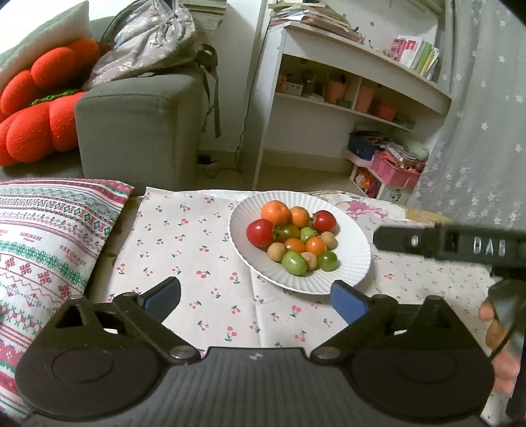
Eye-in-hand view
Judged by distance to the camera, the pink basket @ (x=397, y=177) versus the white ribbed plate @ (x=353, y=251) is farther.
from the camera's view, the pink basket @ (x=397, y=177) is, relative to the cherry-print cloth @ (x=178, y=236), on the right.
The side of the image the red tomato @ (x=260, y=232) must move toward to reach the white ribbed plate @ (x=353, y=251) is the right.
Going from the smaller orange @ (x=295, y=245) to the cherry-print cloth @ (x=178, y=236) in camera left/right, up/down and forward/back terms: 17.1 cm to the left, 1.1 cm up and 2.2 cm forward.
